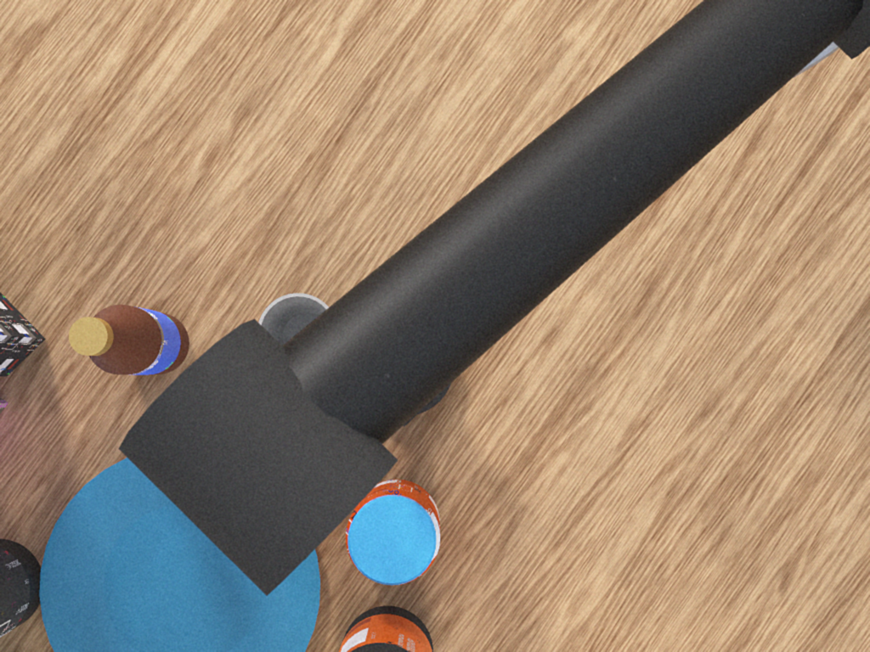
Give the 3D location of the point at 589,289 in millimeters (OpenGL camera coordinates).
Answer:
(150, 35, -1144)

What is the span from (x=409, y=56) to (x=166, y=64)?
238 millimetres

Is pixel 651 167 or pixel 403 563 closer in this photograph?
pixel 651 167

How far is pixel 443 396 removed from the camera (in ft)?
3.739

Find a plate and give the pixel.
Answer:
[160, 580]

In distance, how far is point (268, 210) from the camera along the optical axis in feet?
3.763

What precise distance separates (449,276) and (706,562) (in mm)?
758

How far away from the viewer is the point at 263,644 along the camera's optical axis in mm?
1120

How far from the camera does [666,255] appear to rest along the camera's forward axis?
3.756ft

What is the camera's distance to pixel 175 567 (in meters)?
1.129

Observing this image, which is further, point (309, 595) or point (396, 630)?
point (309, 595)

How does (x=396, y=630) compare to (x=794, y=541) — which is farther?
(x=794, y=541)

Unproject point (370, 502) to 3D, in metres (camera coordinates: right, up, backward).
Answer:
(-0.056, -0.151, -1.007)

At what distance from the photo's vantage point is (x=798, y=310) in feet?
3.749

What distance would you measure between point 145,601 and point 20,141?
0.462 m

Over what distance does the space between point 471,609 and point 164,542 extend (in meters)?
0.302

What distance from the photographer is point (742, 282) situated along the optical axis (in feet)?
3.752

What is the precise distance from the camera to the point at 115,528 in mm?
1128
